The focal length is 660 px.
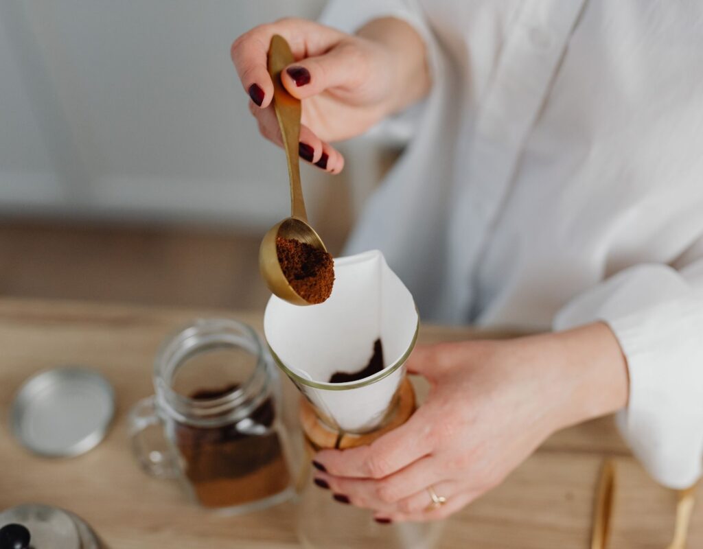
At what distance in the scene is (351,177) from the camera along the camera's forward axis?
1698mm

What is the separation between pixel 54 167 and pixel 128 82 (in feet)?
1.20

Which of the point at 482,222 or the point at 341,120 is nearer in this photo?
the point at 341,120

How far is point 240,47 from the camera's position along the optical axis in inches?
19.7

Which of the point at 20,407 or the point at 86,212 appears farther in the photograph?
the point at 86,212

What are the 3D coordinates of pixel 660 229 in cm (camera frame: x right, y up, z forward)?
(29, 4, 62)

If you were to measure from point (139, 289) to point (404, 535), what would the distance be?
1277 millimetres

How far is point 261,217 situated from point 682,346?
4.25ft

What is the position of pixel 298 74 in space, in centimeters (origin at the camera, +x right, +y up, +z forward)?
(-4, 15, 49)

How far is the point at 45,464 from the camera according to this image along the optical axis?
61 cm

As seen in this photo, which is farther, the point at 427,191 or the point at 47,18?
the point at 47,18

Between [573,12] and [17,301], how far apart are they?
2.09 feet

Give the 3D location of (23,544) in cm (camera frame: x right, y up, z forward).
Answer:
(-21, -17, 42)

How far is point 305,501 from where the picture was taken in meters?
0.54

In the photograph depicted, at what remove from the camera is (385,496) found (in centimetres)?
47

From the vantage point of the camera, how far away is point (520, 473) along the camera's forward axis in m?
0.58

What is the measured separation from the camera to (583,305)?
613 millimetres

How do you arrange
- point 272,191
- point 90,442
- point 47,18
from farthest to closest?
point 272,191 → point 47,18 → point 90,442

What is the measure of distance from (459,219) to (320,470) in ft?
1.32

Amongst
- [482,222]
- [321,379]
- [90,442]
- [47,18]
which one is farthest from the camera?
[47,18]

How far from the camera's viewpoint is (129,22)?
134 cm

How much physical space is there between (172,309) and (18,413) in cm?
18

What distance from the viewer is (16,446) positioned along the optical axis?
2.04 feet
